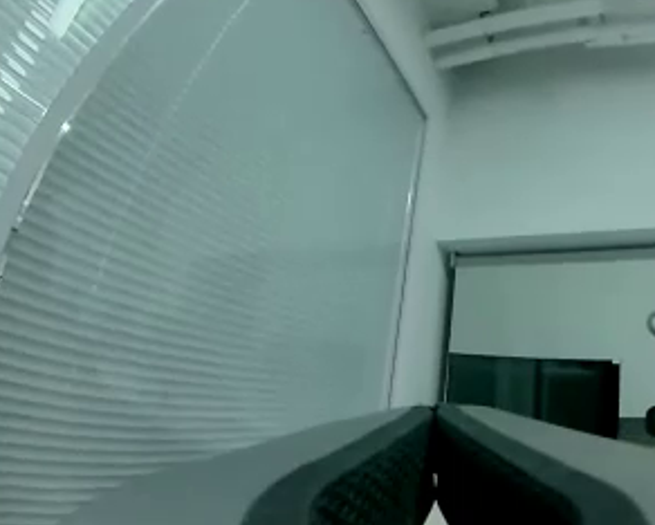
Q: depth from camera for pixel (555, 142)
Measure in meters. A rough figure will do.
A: 1.34 m
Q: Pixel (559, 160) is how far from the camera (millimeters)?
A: 1295 mm
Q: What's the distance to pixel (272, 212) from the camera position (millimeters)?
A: 849 mm
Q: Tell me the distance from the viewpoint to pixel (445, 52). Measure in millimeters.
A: 1593 mm
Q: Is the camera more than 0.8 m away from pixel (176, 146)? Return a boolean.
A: False
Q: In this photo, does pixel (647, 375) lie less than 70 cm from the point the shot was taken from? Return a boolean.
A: False
